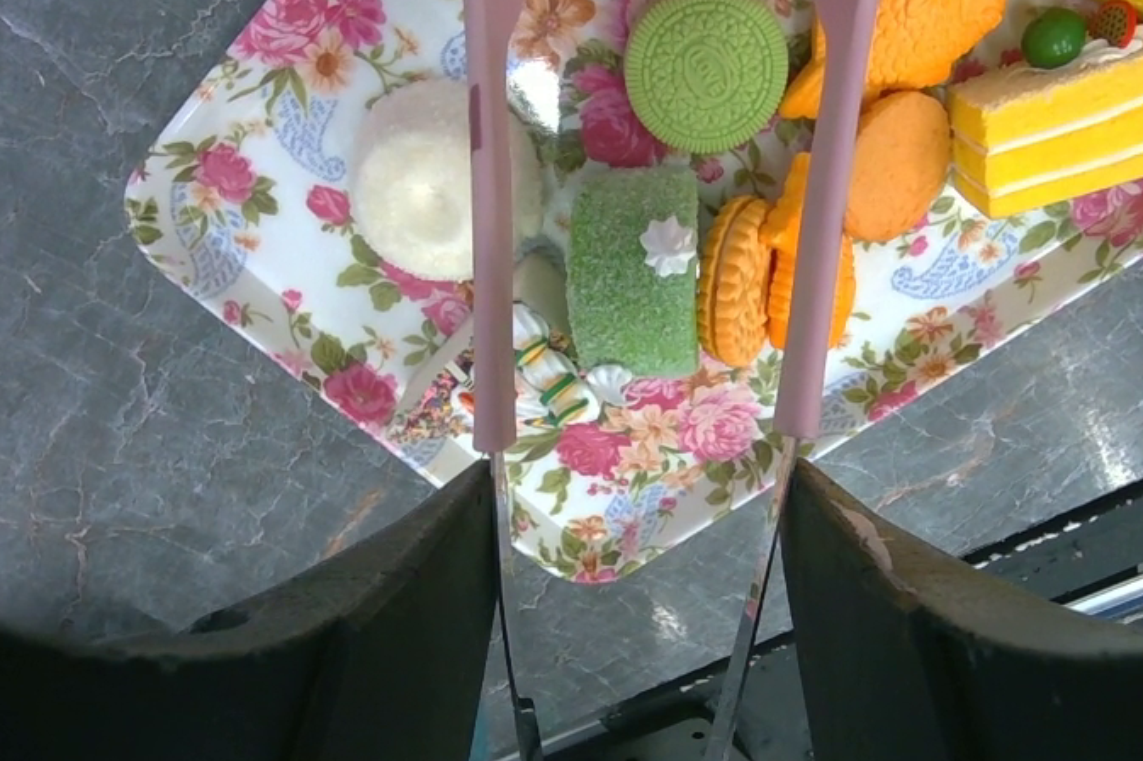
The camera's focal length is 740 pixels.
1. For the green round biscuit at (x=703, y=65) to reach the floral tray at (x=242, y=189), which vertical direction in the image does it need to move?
down
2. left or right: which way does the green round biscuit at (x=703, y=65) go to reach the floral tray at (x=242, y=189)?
left
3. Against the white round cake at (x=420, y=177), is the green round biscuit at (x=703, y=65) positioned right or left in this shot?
right
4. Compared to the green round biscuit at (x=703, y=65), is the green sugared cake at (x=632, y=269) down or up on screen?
down
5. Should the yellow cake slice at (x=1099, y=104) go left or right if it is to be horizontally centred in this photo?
left
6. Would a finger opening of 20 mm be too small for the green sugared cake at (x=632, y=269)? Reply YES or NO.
YES
